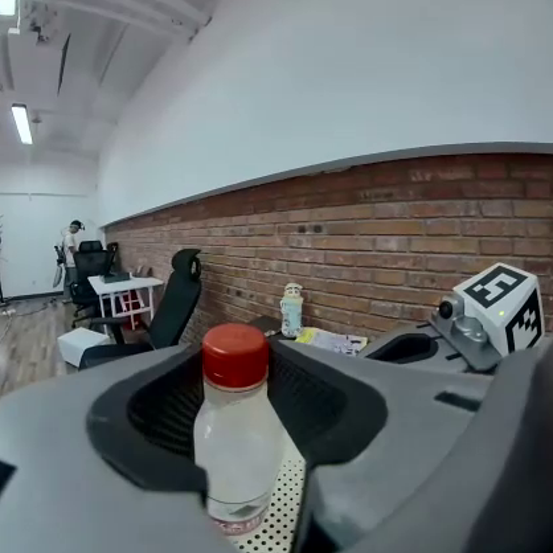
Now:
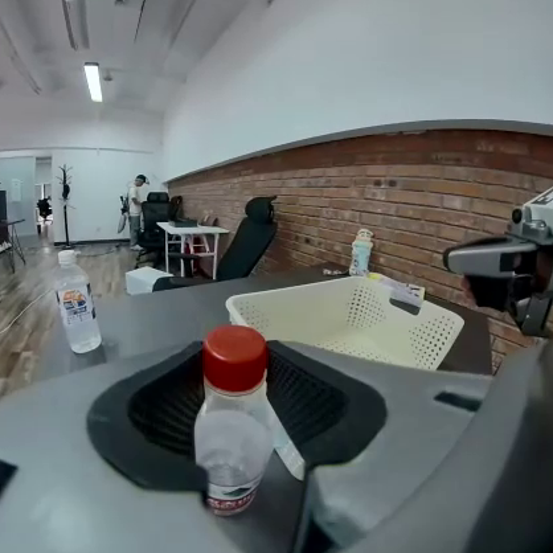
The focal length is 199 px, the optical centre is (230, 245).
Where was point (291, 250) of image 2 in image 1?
[225, 304]
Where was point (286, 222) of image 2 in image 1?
[216, 274]
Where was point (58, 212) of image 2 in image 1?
out of view
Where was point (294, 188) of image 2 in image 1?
[219, 237]
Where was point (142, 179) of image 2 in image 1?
[77, 225]
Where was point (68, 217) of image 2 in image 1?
[0, 271]
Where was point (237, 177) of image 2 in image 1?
[165, 225]
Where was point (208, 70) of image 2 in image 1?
[135, 112]
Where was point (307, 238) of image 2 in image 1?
[238, 291]
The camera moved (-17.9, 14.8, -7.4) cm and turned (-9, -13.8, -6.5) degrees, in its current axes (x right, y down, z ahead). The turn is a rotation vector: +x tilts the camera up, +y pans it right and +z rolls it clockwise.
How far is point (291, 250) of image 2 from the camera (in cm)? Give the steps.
Same point in image 1: (225, 304)
Lens distortion: small
With the camera's turn undone = (225, 304) rotated by (9, 13.8, 6.5) degrees = (268, 274)
Shift in y = 274 − 250 = 24 px
Pixels from centre = 274 − 245 = 29 px
Depth = (focal length × move down − pixels from centre × move ahead) / shift = (199 × 14.8 − 29 × (-7.4)) / 24 = (2945.2 − (-214.6)) / 24 = 3159.8 / 24 = 131.7 cm
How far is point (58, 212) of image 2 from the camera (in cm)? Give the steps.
Same point in image 1: out of view, so can't triangulate
Estimated depth ≈ 342.1 cm
